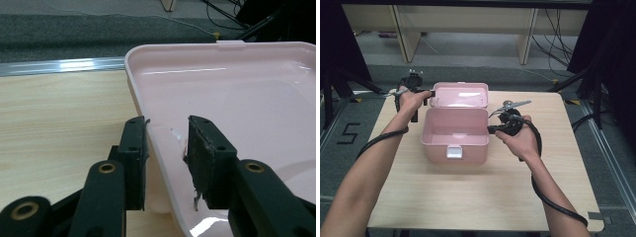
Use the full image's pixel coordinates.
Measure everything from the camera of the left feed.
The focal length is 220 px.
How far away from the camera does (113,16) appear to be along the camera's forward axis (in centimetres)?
136.0

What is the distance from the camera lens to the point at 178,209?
0.309ft

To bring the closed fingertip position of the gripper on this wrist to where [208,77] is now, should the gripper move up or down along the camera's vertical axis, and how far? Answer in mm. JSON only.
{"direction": "up", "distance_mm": 45}

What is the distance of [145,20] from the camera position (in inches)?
55.56

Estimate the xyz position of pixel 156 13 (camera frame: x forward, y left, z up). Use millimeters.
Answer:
(1481, 12, 728)

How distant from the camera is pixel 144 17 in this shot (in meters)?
1.427

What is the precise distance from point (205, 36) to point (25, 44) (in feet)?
3.623

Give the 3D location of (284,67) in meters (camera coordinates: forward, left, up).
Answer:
(0.227, -0.132, 0.053)

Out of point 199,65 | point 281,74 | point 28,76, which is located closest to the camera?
point 199,65

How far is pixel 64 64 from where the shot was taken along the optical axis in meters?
1.040

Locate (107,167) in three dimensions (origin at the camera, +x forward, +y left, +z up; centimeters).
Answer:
(7.0, 1.7, -1.6)

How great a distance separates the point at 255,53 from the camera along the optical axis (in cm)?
21.3

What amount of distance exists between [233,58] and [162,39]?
1.227 m

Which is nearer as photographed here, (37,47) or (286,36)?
(37,47)

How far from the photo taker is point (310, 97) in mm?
207

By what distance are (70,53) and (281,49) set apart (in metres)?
1.095

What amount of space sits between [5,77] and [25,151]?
0.340ft

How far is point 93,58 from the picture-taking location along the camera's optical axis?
111.2cm

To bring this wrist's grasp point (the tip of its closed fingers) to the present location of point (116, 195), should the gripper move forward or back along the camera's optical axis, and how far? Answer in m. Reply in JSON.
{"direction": "back", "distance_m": 0.057}

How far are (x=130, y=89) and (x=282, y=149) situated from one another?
0.400ft

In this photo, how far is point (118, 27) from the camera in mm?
1311

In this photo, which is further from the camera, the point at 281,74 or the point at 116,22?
the point at 116,22

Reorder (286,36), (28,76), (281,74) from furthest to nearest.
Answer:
1. (286,36)
2. (28,76)
3. (281,74)

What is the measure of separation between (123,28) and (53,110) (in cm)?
121.4

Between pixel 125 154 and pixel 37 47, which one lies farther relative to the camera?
pixel 37 47

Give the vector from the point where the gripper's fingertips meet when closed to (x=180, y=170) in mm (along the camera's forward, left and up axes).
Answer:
(11, -7, -22)

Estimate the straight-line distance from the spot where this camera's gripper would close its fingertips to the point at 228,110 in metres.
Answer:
0.085
